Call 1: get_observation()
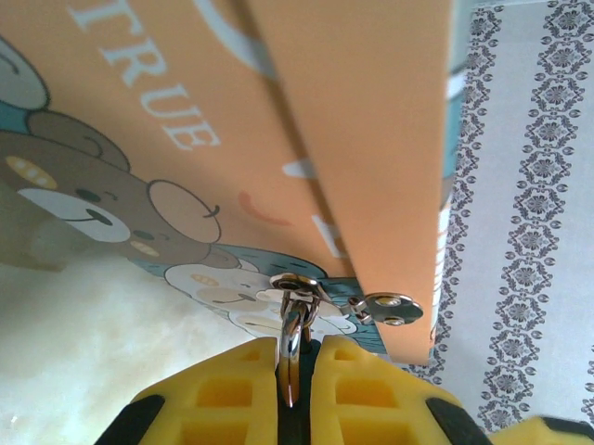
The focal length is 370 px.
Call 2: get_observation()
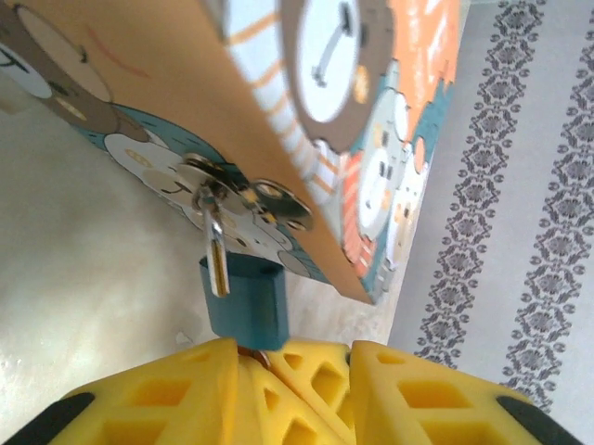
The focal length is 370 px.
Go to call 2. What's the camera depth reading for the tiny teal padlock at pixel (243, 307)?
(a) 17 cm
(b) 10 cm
(b)
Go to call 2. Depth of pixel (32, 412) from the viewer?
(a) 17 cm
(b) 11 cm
(b)
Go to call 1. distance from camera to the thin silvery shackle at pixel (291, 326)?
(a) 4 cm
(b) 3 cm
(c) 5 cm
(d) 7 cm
(d)
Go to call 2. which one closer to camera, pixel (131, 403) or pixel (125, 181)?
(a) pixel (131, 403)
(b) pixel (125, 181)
(a)
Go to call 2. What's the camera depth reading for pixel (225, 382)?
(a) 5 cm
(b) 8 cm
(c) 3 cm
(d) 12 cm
(b)
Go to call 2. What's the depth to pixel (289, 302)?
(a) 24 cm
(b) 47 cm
(a)
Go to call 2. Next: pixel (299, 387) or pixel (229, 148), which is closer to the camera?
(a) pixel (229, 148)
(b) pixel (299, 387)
(a)
